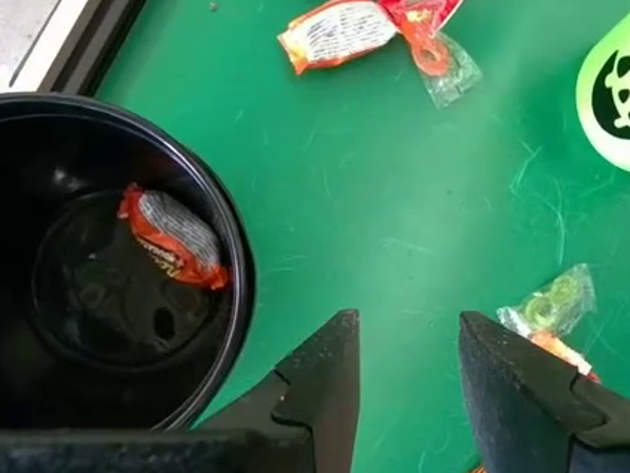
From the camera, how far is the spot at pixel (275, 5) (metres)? 0.323 m.
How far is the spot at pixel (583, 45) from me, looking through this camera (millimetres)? 339 mm.
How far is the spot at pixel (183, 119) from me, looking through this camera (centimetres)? 31.5 cm.
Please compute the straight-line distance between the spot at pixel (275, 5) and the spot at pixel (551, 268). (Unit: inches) 10.3 in.
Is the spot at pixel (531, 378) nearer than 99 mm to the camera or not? Yep.
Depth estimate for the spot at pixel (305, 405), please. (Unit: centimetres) 6.4 cm.
